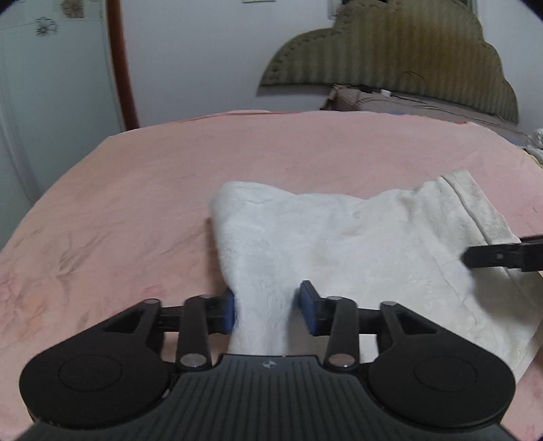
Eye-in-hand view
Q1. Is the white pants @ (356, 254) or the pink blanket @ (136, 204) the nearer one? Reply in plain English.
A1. In the depth comparison of the white pants @ (356, 254) and the pink blanket @ (136, 204), the closer one is the white pants.

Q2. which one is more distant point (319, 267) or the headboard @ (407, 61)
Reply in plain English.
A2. Between point (319, 267) and the headboard @ (407, 61), the one lying at greater depth is the headboard @ (407, 61).

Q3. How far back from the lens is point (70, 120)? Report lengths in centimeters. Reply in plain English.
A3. Looking through the camera, point (70, 120) is about 75.3 cm away.

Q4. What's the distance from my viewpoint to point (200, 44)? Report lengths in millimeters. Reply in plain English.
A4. Relative to the camera, point (200, 44) sits at a depth of 1073 mm.

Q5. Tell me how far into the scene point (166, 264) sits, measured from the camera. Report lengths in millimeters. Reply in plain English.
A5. Along the camera's viewing axis, point (166, 264) is 219 mm out.

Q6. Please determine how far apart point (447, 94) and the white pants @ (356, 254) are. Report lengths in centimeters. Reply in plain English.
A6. The distance separating point (447, 94) and the white pants @ (356, 254) is roughly 177.3 cm.

